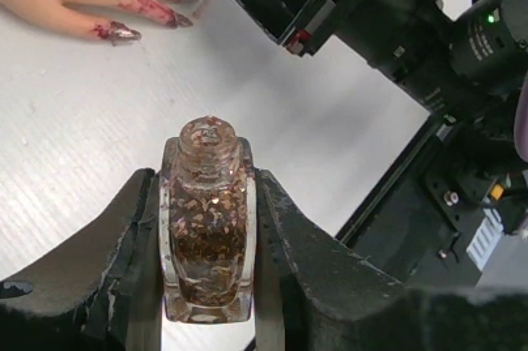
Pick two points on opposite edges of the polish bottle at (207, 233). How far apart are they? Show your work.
Actual size ~ 4.7 cm
Opposite edges: (207, 116), (207, 322)
Size in the image = 322 - 116 = 206 px
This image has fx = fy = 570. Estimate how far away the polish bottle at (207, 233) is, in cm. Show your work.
Distance = focal length * actual size / size in the image = 570 * 4.7 / 206 = 13.0 cm
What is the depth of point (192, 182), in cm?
11.9
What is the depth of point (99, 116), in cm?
40.0
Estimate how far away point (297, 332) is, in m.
0.07
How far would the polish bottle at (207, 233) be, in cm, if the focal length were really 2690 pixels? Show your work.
Distance = focal length * actual size / size in the image = 2690 * 4.7 / 206 = 61.4 cm
